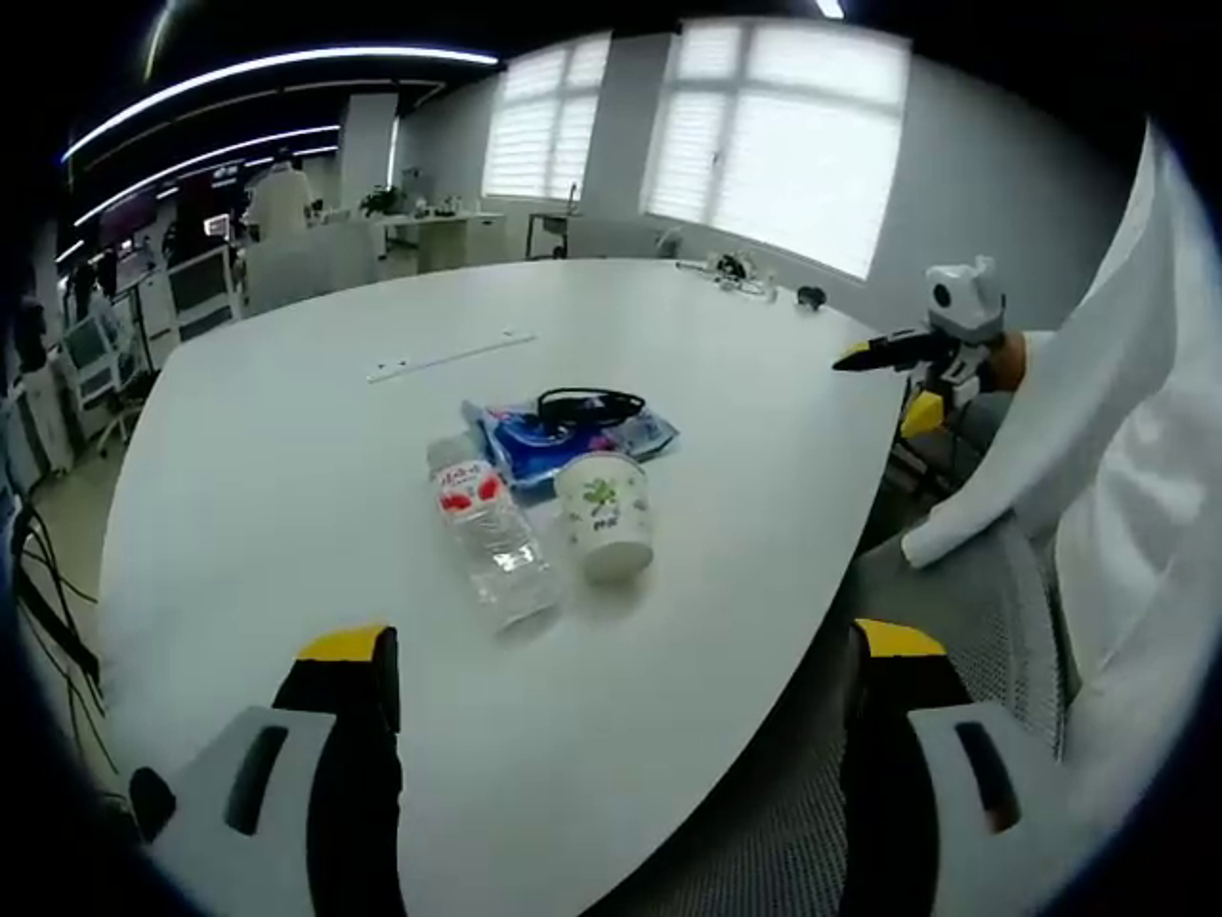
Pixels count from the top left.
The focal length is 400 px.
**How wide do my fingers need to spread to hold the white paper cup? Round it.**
0.06 m

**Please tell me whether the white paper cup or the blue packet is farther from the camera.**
the blue packet

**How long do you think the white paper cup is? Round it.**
0.10 m

